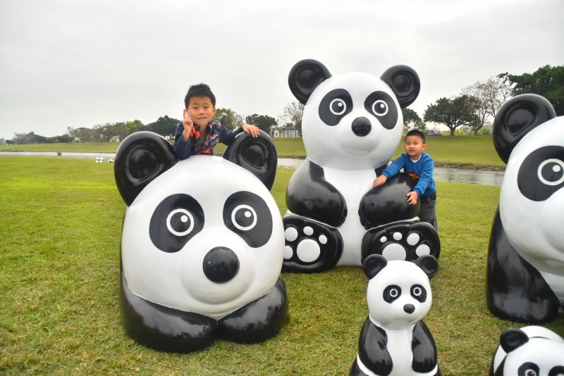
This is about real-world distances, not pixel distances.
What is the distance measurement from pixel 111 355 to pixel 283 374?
106 cm

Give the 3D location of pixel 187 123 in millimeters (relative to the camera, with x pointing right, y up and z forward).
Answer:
(-625, 429, 2836)

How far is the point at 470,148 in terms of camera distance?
31.5 meters

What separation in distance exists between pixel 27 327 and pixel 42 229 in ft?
11.1

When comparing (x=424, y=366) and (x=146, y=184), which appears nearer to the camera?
(x=424, y=366)

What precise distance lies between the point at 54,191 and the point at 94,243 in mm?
5586

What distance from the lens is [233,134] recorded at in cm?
318

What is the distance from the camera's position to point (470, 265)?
14.8 feet

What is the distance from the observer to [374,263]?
6.48ft

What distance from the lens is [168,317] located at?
261cm

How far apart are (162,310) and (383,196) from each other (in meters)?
2.20

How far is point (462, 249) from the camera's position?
16.9 feet

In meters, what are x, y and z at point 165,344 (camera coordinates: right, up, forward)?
(-0.71, -0.96, 2.62)

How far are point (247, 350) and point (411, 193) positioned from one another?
2.10 metres

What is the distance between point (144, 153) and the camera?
2.78m

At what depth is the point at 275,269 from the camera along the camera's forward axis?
2.82 metres

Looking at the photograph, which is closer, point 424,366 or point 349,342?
point 424,366

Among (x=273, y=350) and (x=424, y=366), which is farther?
(x=273, y=350)

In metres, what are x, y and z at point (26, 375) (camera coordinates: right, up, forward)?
(-1.43, -1.05, 2.38)

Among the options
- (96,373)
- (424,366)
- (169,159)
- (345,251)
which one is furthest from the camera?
(345,251)

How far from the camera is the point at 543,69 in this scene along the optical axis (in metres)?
27.0

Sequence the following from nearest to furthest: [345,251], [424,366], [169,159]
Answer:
[424,366] < [169,159] < [345,251]

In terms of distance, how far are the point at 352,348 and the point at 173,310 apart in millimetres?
1152
